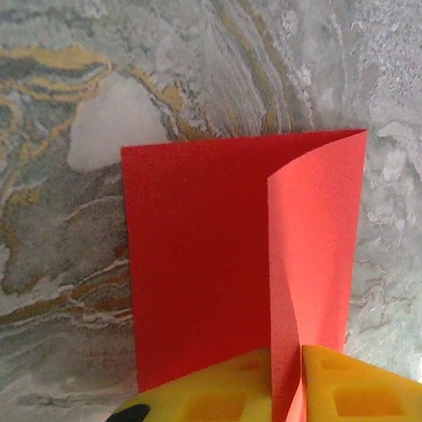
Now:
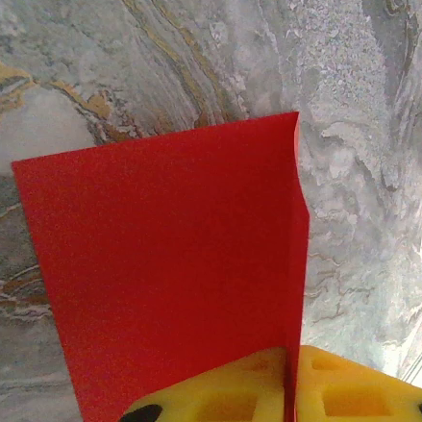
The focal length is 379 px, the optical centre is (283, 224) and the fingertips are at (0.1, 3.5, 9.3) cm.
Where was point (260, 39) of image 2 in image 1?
[326, 31]
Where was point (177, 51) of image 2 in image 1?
[249, 40]
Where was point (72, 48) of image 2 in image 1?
[151, 33]
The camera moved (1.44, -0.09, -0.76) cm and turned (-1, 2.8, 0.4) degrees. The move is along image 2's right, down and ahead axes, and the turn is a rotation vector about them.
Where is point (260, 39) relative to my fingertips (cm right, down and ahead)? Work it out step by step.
In image 1: (326, 31)
Lens distortion: small
With the camera's turn undone = (326, 31) rotated by (1, -2.8, -0.4) degrees = (306, 23)
Parallax in x = 306 - 260 = 46 px
Pixels from centre = 306 - 283 = 23 px
Depth = (focal length · move right - pixels from centre · move ahead) / parallax = (379 · 1.44 - 23 · (-0.76)) / 46 = (545.76 - (-17.48)) / 46 = 563.24 / 46 = 12.2 cm
Right of the camera = (x - centre x) · depth / focal length = (260 - 283) · 12.2 / 379 = -0.7 cm
Down from the camera = (y - centre y) · depth / focal length = (39 - 224) · 12.2 / 379 = -6.0 cm
Offset = (right, down, depth) - fingertips = (-0.7, -6.0, 12.2) - (0.1, 3.5, 9.3) = (-0.8, -9.5, 2.9) cm
Would the fingertips close on that exact spot? no
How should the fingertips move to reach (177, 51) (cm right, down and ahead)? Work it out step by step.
In image 1: (249, 40)
Lens distortion: small
With the camera's turn undone = (249, 40) rotated by (1, -2.8, -0.4) degrees = (229, 31)
Parallax in x = 229 - 177 = 52 px
Pixels from centre = 229 - 283 = -54 px
Depth = (focal length · move right - pixels from centre · move ahead) / parallax = (379 · 1.44 - (-54) · (-0.76)) / 52 = (545.76 - 41.04) / 52 = 504.72 / 52 = 9.7 cm
Right of the camera = (x - centre x) · depth / focal length = (177 - 283) · 9.7 / 379 = -2.7 cm
Down from the camera = (y - centre y) · depth / focal length = (51 - 224) · 9.7 / 379 = -4.4 cm
Offset = (right, down, depth) - fingertips = (-2.7, -4.4, 9.7) - (0.1, 3.5, 9.3) = (-2.8, -7.9, 0.4) cm
Would the fingertips close on that exact spot? no
